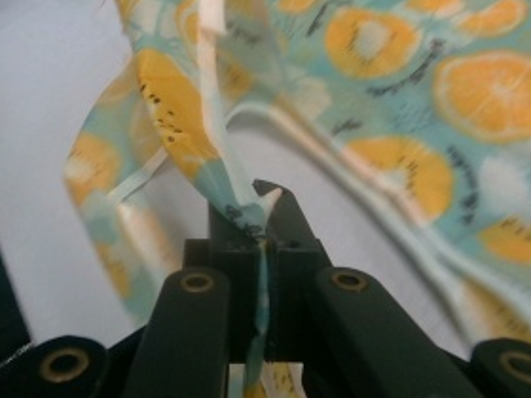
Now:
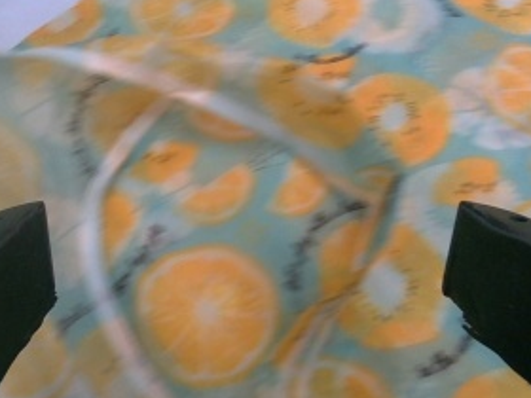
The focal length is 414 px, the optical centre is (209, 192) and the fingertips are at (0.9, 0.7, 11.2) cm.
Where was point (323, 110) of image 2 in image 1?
out of view
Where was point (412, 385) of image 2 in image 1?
out of view
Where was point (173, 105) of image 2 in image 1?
out of view
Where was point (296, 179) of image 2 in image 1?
out of view
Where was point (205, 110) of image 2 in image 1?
out of view
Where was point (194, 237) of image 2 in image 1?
[476, 46]
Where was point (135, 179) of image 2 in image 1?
[410, 9]
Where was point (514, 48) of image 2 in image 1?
out of view
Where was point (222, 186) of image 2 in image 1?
[497, 11]
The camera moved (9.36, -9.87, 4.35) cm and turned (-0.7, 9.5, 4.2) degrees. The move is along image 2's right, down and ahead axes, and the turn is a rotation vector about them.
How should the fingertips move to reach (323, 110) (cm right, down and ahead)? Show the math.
In image 1: out of view, so can't triangulate
Depth ≈ 18.8 cm
Right of the camera = (x − centre x) × depth ÷ focal length = (323 − 209) × 18.8 ÷ 414 = 5.2 cm
Down from the camera = (y − centre y) × depth ÷ focal length = (110 − 192) × 18.8 ÷ 414 = -3.7 cm
From the fingertips = (right, down, depth) − fingertips = (5.2, -3.7, 18.8) − (0.9, 0.7, 11.2) = (4.3, -4.4, 7.6) cm
Between the fingers? no
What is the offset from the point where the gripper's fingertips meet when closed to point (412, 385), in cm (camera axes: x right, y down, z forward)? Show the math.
In image 1: out of view, so can't triangulate
Depth ≈ 13.8 cm
Right of the camera = (x − centre x) × depth ÷ focal length = (412 − 209) × 13.8 ÷ 414 = 6.8 cm
Down from the camera = (y − centre y) × depth ÷ focal length = (385 − 192) × 13.8 ÷ 414 = 6.4 cm
From the fingertips = (right, down, depth) − fingertips = (6.8, 6.4, 13.8) − (0.9, 0.7, 11.2) = (5.9, 5.7, 2.6) cm
Between the fingers? no
